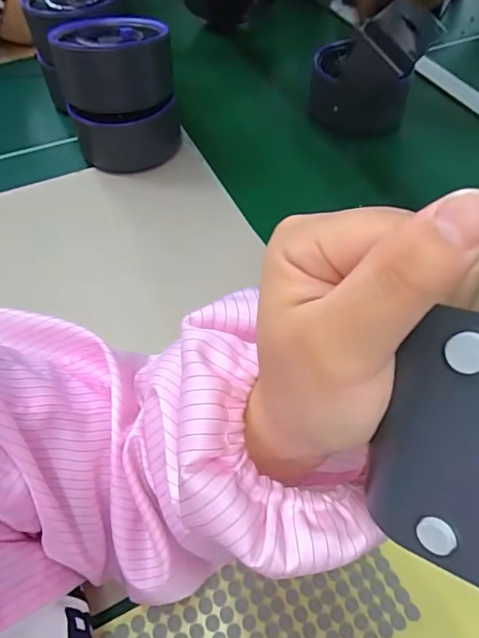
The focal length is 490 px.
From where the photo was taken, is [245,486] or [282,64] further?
[282,64]

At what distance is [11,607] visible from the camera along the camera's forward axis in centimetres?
22.9

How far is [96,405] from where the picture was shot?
292 mm

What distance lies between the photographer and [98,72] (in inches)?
22.76

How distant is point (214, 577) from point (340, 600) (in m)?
0.092

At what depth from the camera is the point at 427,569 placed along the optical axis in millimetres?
361

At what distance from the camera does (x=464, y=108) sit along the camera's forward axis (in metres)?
0.748

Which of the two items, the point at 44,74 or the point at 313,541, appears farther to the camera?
the point at 44,74

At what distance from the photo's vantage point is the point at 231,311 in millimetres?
217

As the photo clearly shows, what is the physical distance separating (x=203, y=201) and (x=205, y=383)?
1.638 feet

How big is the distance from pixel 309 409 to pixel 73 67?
585 mm

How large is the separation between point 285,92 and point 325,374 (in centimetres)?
80.1

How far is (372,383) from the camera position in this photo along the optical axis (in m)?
0.133

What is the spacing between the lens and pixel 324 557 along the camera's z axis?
176 mm

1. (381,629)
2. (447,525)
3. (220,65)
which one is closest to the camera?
(447,525)

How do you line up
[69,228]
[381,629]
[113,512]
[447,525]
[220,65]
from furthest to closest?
[220,65] > [69,228] > [381,629] > [113,512] > [447,525]

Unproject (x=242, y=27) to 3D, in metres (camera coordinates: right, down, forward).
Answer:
(0.007, -0.577, 0.971)

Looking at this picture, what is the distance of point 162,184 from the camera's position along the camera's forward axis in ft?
2.134

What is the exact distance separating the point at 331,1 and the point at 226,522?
108.6 centimetres

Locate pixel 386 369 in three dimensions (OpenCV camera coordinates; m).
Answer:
(0.039, 0.014, 0.132)

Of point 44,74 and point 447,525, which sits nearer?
point 447,525

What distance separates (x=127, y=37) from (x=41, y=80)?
0.241 meters

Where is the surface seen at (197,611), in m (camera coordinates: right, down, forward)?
(-0.030, 0.208, 0.349)
